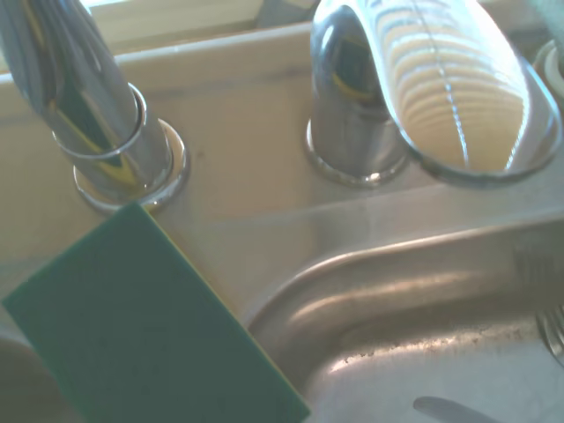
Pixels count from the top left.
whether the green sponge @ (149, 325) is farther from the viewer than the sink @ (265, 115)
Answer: no
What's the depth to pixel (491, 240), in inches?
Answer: Depth: 9.4 inches.
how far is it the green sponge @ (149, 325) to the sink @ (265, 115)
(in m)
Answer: They're about 0.109 metres apart.
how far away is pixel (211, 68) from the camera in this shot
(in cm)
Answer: Pixel (211, 68) sits about 24.9 centimetres away.
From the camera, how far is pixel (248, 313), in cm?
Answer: About 21.3 centimetres from the camera.
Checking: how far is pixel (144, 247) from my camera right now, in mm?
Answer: I'd say 195 millimetres.
